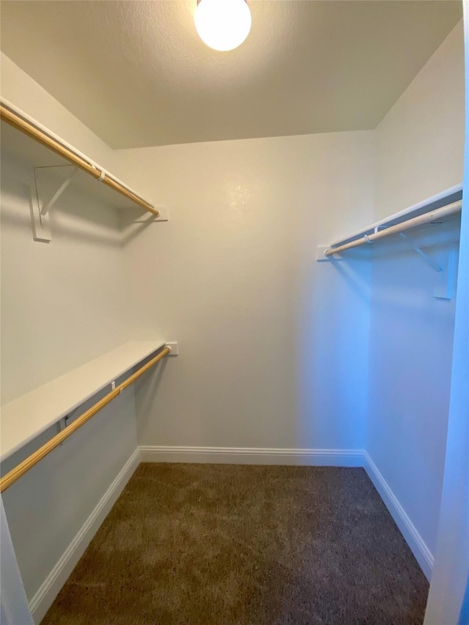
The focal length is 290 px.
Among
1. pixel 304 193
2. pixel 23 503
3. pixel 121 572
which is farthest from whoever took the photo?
pixel 304 193

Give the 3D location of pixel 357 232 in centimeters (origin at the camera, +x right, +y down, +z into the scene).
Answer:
(59, -38, 137)

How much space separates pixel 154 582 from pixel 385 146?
246 centimetres

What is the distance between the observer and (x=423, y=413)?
1.30m

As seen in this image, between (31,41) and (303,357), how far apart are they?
1.96m

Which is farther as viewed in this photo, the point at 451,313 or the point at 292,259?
the point at 292,259

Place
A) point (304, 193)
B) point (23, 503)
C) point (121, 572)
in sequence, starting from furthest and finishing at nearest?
point (304, 193)
point (121, 572)
point (23, 503)

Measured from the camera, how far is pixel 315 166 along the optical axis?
178cm

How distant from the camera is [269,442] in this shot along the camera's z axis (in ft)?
6.66

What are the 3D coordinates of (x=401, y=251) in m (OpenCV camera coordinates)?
(0.86, -0.31, 1.48)

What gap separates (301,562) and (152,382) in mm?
1309

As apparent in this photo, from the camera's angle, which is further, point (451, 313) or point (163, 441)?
point (163, 441)

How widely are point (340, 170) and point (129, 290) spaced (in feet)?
5.12

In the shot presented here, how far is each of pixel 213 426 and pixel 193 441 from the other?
195mm

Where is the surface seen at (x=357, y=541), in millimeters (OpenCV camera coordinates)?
(619, 1150, 1440)

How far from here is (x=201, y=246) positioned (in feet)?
6.16

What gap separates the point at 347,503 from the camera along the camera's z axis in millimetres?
1677

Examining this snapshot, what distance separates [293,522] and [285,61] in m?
2.20

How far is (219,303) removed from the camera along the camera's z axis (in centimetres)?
192

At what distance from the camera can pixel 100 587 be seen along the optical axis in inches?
49.5

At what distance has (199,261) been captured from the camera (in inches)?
74.5

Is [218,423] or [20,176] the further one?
[218,423]

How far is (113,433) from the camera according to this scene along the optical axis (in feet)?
5.80
